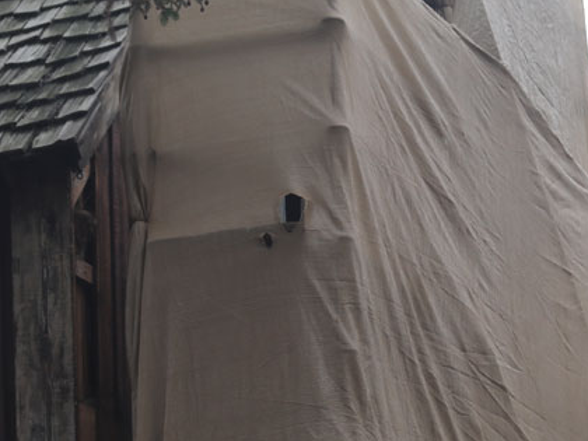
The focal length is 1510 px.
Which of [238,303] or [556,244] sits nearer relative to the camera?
[238,303]

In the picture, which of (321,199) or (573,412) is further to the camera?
(573,412)

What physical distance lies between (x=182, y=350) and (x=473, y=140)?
1.85 meters

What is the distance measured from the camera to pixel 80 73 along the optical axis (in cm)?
695

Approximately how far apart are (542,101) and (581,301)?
1.54 metres

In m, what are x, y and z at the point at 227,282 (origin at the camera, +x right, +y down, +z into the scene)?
(-0.24, 0.22, 5.53)

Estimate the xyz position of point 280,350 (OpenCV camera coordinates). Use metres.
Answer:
(-0.05, 0.46, 5.35)

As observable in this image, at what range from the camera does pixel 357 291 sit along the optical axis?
5418 mm

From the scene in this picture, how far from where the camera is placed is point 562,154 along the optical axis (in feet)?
24.5

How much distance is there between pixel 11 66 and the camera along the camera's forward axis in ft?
23.6

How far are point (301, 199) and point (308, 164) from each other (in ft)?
0.52

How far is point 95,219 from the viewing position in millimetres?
7502

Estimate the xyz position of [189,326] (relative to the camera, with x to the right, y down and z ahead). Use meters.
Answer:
(-0.38, 0.39, 5.53)

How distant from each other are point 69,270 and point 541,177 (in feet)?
7.41

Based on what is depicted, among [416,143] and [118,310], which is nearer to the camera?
[416,143]

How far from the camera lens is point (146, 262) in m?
5.75

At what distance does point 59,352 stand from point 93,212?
39.3 inches

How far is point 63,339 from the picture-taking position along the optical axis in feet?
22.1

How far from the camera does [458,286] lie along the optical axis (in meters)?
6.13

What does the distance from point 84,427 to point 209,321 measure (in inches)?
61.4

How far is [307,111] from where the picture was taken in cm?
566
